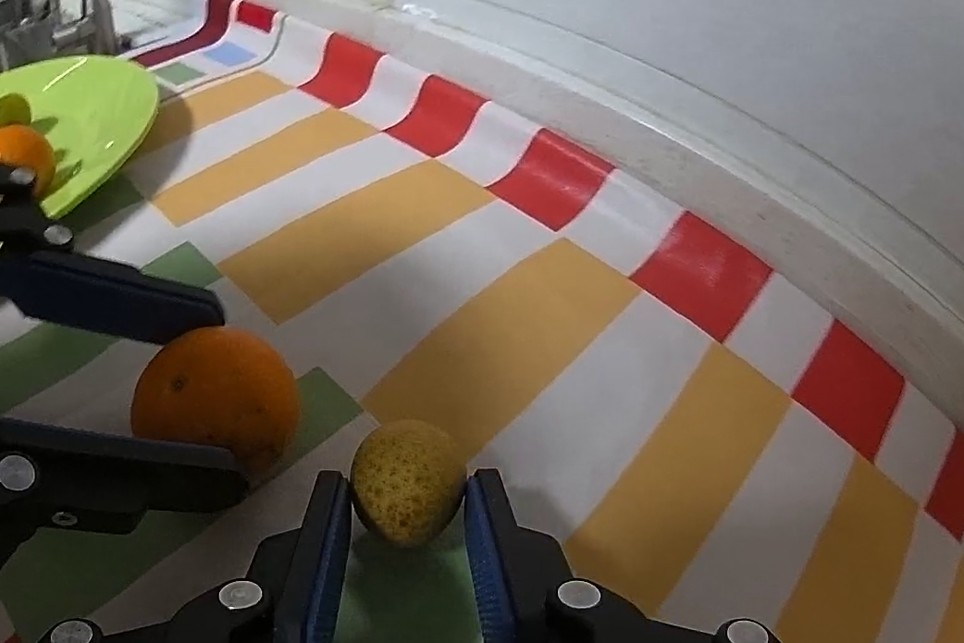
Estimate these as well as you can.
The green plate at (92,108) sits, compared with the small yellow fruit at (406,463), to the left in the photo.
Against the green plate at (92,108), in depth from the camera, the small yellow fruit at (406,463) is closer.
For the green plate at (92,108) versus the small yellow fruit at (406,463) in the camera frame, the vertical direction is up.
